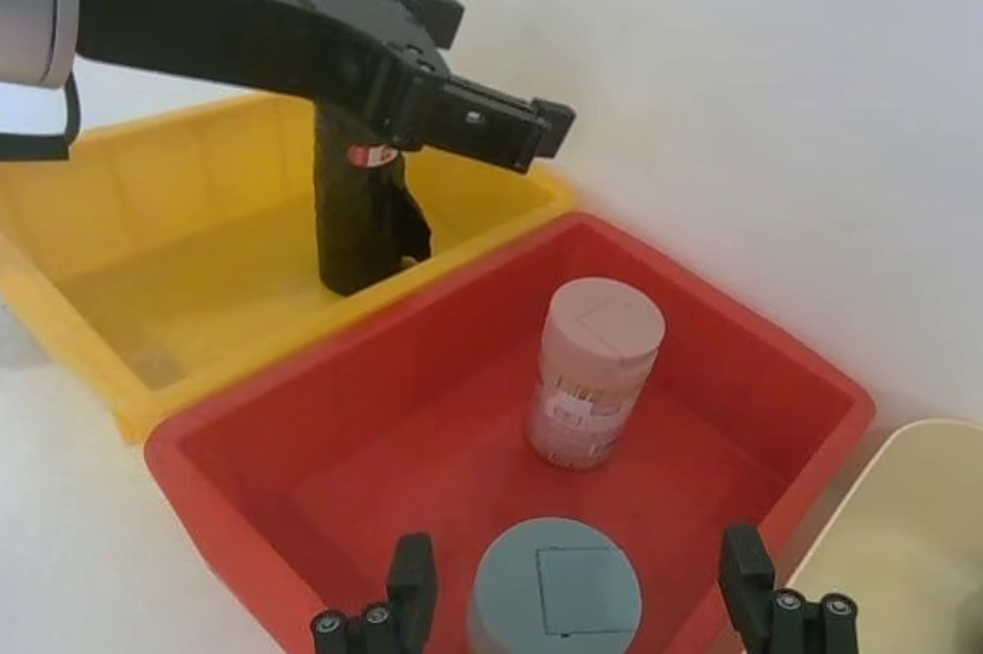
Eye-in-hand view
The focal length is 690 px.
[INFO] the pink jar measured width (cm): 4.4
[INFO] the pink jar tip-to-tip length (cm): 8.8
[INFO] farthest of the yellow bin at pixel (x=155, y=257) and the pink jar: yellow bin
[INFO] range the yellow bin at pixel (x=155, y=257) to the pink jar at pixel (x=603, y=330) (cm): 25.4
